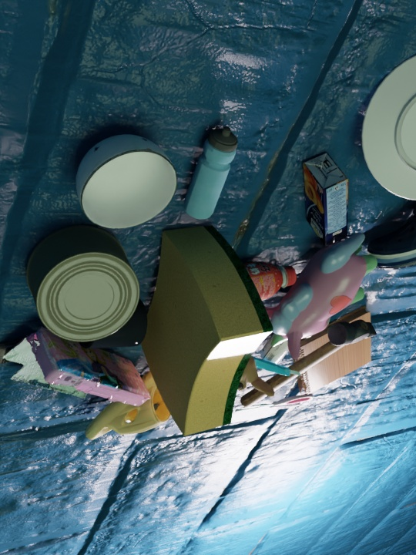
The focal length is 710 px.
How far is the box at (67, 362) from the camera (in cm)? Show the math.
Edge pixels: (3, 356), (149, 395)
Real size: about 22.2 cm
Size in pixels = sqrt((149 - 3)^2 + (395 - 356)^2) = 151 px
Distance = focal length * real size / size in pixels = 710 * 22.2 / 151 = 104.4 cm
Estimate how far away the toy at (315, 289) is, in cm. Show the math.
Edge pixels: (364, 238), (273, 333)
Real size: about 21.4 cm
Size in pixels = sqrt((364 - 273)^2 + (333 - 238)^2) = 132 px
Distance = focal length * real size / size in pixels = 710 * 21.4 / 132 = 115.1 cm
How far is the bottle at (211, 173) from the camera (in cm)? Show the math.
Edge pixels: (227, 126), (197, 219)
Real size: about 12.2 cm
Size in pixels = sqrt((227 - 197)^2 + (219 - 126)^2) = 98 px
Distance = focal length * real size / size in pixels = 710 * 12.2 / 98 = 88.4 cm
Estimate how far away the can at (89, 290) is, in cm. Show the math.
Edge pixels: (82, 224), (82, 342)
Real size: about 14.6 cm
Size in pixels = 342 - 224 = 118 px
Distance = focal length * real size / size in pixels = 710 * 14.6 / 118 = 87.8 cm
